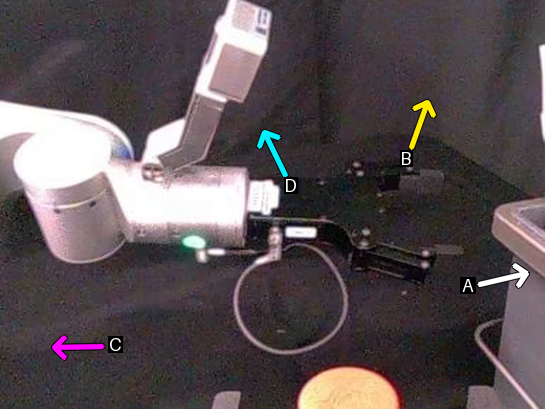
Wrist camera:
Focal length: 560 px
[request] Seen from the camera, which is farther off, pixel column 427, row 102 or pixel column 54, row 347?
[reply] pixel column 427, row 102
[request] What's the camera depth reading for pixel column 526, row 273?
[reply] ~10.8in
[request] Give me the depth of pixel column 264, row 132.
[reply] ~32.5in
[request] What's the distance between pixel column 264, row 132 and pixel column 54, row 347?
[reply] ~18.1in
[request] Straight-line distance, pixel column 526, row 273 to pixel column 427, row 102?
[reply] ~24.4in
